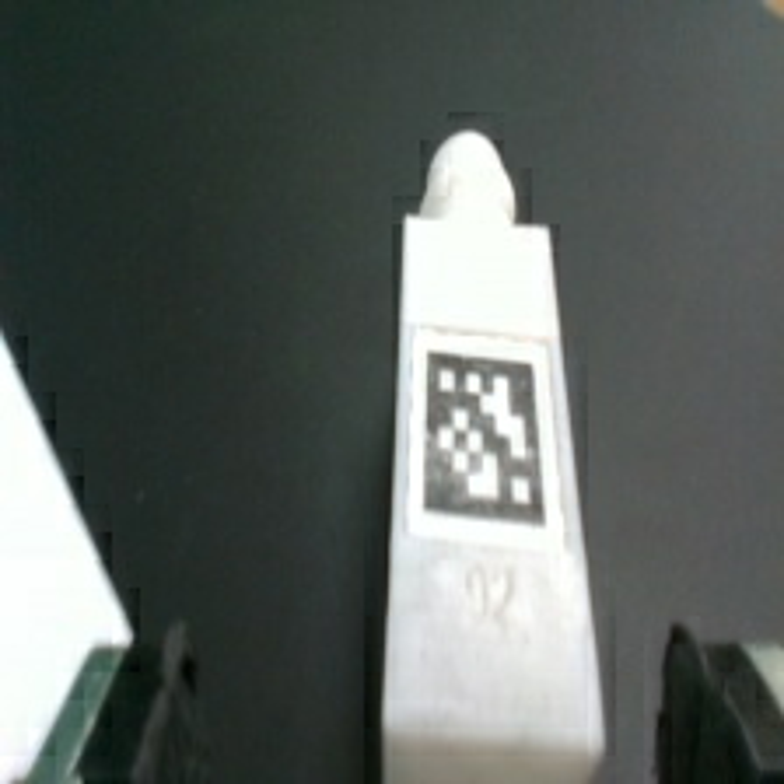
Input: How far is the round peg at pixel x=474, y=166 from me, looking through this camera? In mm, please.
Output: It's about 129 millimetres away.
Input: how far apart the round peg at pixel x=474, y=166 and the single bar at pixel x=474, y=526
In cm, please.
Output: approx 5.8 centimetres
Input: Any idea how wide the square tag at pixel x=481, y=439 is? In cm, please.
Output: About 2.5 centimetres.
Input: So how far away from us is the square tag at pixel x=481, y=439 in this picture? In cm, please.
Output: Close to 9.5 centimetres.
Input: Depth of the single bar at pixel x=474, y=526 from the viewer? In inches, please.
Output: Looks like 3.5 inches.
